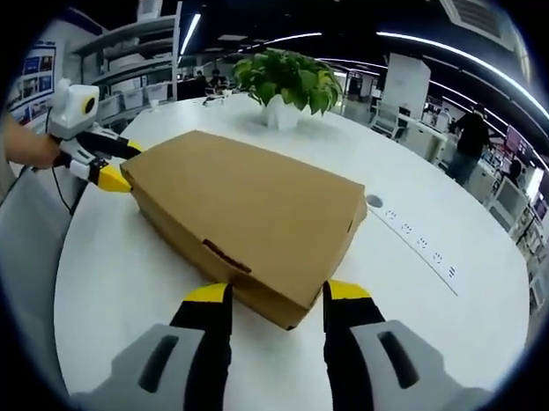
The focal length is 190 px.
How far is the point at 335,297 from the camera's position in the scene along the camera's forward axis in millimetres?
84

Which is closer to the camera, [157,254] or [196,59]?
[157,254]

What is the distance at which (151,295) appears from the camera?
6.20 inches

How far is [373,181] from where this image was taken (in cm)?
38.7

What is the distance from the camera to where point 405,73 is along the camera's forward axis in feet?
10.081

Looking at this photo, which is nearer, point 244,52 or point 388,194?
point 388,194

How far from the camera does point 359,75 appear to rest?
4.275 m

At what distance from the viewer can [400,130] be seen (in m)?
2.423

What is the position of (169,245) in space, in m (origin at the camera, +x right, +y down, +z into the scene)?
(-0.138, 0.053, 0.214)

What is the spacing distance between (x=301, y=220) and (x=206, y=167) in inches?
4.81

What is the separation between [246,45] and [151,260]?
7318 mm

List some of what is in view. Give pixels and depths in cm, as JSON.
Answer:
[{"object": "potted plant", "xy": [288, 88], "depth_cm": 48.2}]

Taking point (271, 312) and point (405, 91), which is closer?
point (271, 312)

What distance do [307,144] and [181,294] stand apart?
0.490 metres

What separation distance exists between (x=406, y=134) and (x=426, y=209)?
2945mm

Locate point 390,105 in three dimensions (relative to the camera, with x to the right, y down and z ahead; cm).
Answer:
(191.3, -164.6, 228.4)

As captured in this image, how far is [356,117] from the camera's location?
155.84 inches

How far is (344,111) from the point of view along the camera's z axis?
435.5 centimetres
